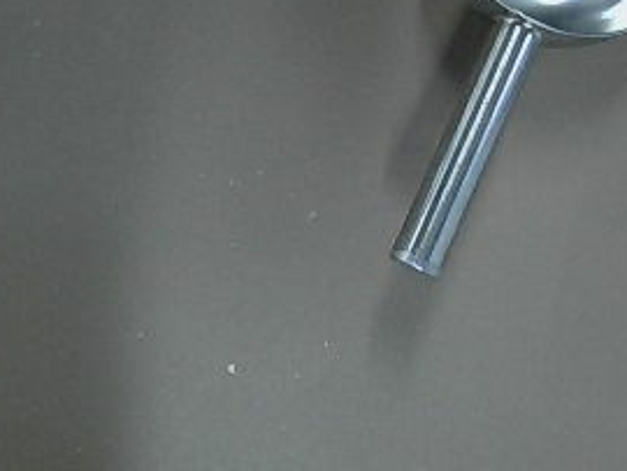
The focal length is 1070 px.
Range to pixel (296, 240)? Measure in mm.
413 mm
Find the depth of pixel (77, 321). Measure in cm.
41.1 cm
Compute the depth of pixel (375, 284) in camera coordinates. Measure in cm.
41.5 cm
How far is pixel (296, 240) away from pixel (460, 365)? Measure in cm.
8.0 cm
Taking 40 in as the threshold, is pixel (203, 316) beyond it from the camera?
No
